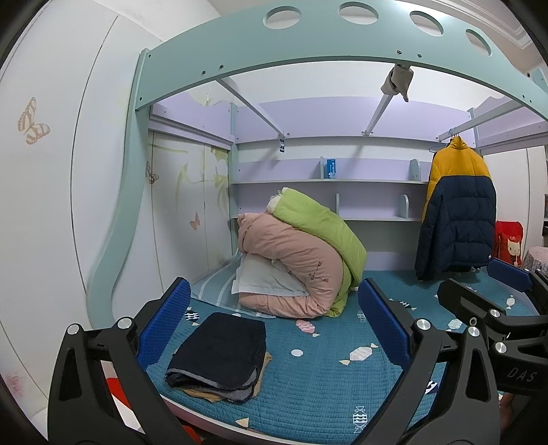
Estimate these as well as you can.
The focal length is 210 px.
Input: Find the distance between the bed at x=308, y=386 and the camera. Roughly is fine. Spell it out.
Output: Four hundred eighty-two millimetres
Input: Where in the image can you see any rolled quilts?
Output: x=301, y=263
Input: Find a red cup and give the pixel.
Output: Red cup not visible
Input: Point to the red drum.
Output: Not in the image
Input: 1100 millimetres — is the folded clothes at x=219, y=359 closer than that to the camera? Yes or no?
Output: Yes
